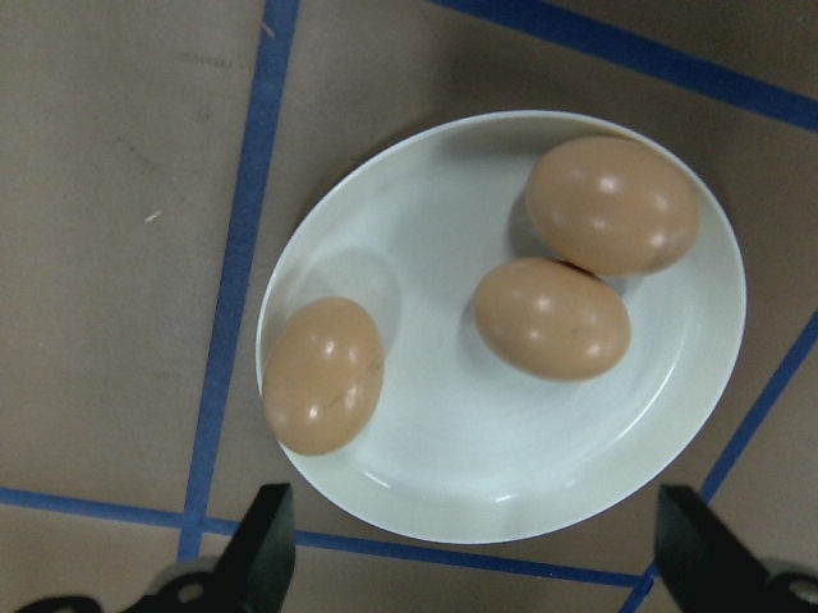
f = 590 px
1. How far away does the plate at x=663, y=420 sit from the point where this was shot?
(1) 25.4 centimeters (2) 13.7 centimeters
(1) 25.4 centimeters
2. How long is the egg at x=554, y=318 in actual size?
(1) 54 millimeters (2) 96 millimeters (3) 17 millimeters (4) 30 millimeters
(1) 54 millimeters
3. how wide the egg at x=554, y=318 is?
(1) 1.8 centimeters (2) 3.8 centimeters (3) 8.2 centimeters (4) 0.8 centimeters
(2) 3.8 centimeters
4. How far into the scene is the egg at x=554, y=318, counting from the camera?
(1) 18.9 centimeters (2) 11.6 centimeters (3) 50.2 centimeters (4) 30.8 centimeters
(1) 18.9 centimeters
